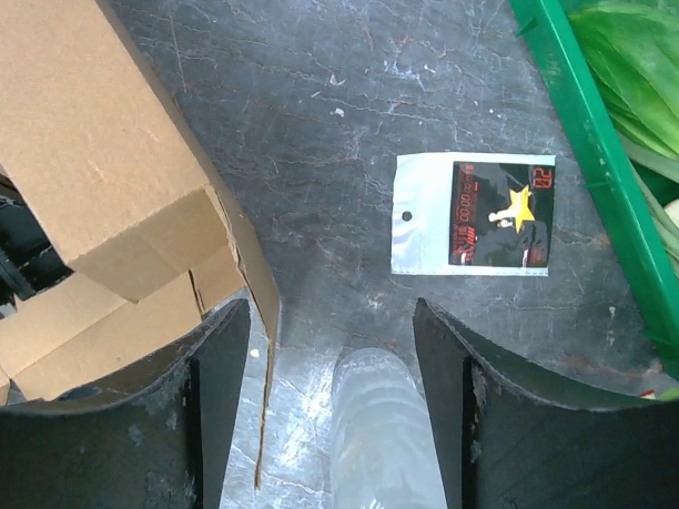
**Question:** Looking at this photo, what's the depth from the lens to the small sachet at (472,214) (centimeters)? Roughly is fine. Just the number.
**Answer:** 34

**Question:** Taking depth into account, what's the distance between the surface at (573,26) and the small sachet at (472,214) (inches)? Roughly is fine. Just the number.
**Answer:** 5

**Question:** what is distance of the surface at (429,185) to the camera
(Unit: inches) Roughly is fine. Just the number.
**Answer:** 13

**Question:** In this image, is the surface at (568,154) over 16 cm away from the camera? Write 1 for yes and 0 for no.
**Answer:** 1

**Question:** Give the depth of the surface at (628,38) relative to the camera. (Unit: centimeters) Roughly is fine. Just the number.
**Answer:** 26

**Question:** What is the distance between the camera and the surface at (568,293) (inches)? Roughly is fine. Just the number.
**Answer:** 14

